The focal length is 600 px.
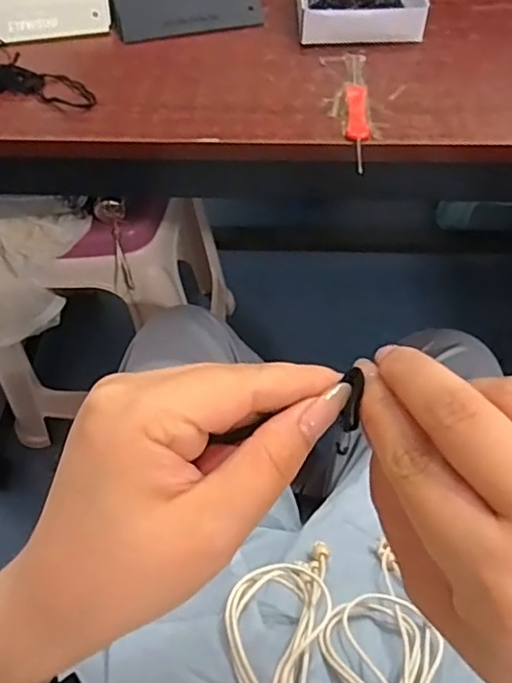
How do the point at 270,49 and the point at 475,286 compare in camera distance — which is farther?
the point at 475,286

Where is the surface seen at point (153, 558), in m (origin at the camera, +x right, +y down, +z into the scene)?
(-0.027, 0.057, 0.155)

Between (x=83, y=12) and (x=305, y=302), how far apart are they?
95.8 cm

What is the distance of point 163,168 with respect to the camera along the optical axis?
0.781 m

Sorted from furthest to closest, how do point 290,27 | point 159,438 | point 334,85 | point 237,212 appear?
point 237,212 > point 290,27 > point 334,85 > point 159,438

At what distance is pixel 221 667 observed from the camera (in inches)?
10.46

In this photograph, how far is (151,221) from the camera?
794 millimetres

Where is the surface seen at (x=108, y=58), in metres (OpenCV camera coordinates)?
(-0.127, -0.243, 0.516)

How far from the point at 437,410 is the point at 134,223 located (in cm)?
67.7

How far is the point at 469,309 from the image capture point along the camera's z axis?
139.8cm

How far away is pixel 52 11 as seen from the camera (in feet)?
1.801

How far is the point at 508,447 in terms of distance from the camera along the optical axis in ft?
0.459

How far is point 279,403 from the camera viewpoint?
173mm

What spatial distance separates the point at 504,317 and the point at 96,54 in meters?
1.110

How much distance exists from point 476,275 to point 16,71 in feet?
3.795

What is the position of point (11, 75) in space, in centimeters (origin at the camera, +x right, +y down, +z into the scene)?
(-20.0, -21.8, 49.0)

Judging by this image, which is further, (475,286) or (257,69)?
(475,286)

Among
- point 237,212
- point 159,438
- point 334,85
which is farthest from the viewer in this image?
point 237,212

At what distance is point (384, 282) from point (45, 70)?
1077 millimetres

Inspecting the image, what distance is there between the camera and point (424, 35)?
522mm

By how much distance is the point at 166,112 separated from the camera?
46.0 cm

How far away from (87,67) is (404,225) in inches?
42.13
